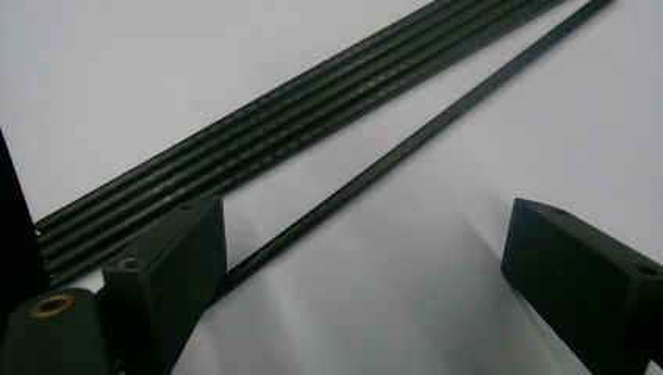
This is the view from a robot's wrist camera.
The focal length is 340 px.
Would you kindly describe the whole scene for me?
Several long, dark sticks lie side by side on a plain, pale surface, with one more stick set apart from them. Black gripper fingers are visible at the lower left and lower right.
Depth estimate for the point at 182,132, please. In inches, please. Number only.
4.7
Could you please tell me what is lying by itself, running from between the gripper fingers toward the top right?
A thin, dark stick
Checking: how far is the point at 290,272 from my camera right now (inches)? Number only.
4.0
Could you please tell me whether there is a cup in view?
No, there isn't.
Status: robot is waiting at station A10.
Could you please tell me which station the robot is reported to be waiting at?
The robot is waiting at station A10.
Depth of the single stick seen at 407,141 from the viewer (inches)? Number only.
4.7
